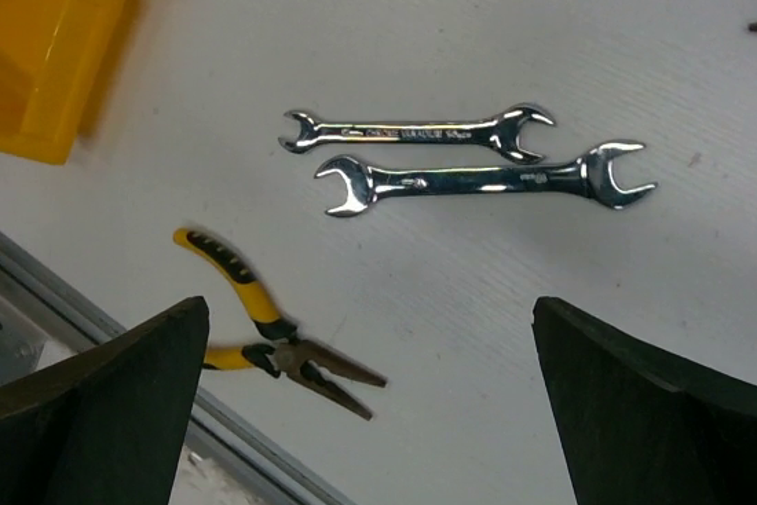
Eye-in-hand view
Project the fingertip-to-handle @ (273,325) vector onto the approach axis: how long is it?
(A) 8.8 cm (B) 4.6 cm
(A)
What's the left-right separation from the fingertips to the small silver open-end wrench @ (498,132)?
(A) 6.5 cm to the right (B) 6.5 cm to the left
(A)
How far is the small silver open-end wrench @ (498,132) beyond where the jaws currently end, along the gripper axis?
(A) 13.3 cm (B) 6.2 cm (C) 9.1 cm
(A)
Does the handle @ (273,325) appear on the left or right relative to the tool tip?
(A) right (B) left
(B)
